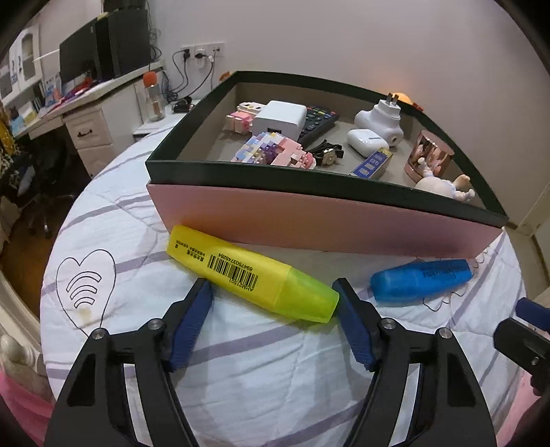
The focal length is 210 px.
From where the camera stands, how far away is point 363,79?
82.7cm

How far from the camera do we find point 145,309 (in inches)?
3.96

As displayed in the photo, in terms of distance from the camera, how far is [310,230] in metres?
0.120

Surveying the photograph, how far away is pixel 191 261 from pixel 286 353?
7.2 cm

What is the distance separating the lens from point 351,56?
74.2 centimetres

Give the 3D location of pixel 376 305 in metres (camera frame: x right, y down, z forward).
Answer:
(0.066, 0.049, 0.113)

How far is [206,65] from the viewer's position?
33.50 inches

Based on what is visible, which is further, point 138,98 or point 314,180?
point 138,98

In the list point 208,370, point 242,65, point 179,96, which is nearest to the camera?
point 208,370

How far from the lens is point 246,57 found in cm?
82.4

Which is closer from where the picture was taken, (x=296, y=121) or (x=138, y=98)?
(x=296, y=121)

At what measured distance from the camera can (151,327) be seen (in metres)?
0.069

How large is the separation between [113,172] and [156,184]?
0.426 feet

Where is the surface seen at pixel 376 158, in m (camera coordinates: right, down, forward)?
(0.099, -0.063, 0.172)

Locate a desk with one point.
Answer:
[86, 113]

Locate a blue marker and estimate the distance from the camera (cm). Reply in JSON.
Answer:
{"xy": [421, 280], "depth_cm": 11.0}

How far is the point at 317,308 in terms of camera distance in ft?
0.320

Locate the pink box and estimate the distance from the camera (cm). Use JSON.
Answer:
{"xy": [309, 224], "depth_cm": 11.6}

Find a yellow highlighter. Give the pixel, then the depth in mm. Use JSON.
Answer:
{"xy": [241, 272], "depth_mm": 105}

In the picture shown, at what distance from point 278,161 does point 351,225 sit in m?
0.061

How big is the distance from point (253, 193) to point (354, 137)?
0.541 ft
